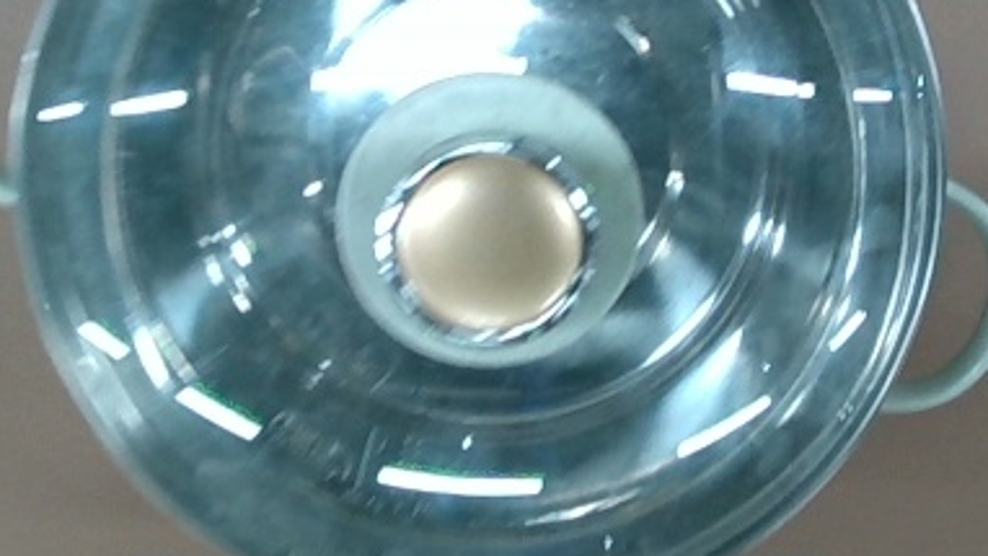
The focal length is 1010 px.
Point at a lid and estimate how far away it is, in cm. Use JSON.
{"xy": [479, 133], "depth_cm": 21.6}
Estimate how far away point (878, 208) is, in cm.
27.9
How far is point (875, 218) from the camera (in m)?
0.28
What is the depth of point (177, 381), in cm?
28.7
